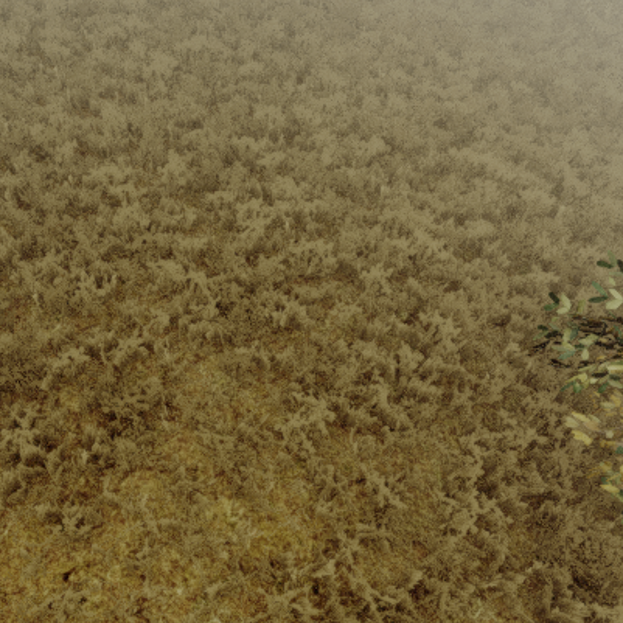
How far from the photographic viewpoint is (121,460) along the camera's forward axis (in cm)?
517

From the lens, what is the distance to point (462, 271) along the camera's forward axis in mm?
8146

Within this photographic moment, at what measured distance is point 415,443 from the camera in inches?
233

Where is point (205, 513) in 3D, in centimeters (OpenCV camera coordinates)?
(-118, 220, 540)

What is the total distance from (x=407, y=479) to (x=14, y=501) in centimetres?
423

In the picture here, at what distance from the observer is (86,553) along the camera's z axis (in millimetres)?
4885

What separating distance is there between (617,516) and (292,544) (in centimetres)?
392

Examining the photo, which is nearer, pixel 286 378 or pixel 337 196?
pixel 286 378

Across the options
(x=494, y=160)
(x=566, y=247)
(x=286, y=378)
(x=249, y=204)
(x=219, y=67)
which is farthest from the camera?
(x=219, y=67)

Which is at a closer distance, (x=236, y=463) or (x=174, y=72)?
(x=236, y=463)

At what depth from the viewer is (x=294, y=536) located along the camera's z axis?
549 centimetres

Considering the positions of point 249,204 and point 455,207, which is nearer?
point 249,204

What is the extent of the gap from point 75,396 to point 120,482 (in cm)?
125

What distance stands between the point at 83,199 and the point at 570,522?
25.3ft

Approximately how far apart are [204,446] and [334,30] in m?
11.3

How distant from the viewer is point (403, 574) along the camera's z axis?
5.54m

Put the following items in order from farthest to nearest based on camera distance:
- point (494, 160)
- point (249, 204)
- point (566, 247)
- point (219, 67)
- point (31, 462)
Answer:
point (219, 67), point (494, 160), point (566, 247), point (249, 204), point (31, 462)

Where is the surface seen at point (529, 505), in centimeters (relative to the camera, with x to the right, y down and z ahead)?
(248, 226, 635)

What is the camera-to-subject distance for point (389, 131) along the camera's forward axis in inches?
398

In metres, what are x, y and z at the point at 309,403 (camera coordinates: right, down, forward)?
(-0.06, 1.09, 6.05)

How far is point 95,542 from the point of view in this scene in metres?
4.96

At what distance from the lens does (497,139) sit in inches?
439

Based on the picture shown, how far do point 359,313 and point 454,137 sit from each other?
4.96 m
